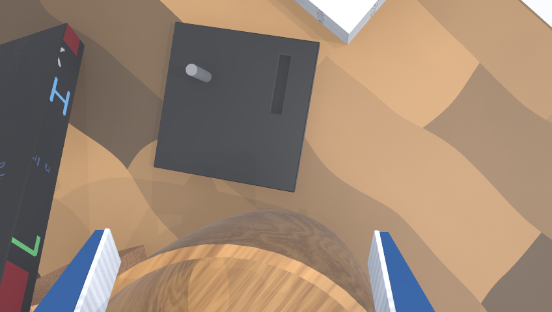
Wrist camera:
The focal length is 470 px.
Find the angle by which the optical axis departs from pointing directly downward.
Approximately 7 deg.
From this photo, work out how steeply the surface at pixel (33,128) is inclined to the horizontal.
Approximately 39 deg.
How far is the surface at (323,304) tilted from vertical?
Approximately 90 deg.
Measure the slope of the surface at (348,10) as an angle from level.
Approximately 0 deg.
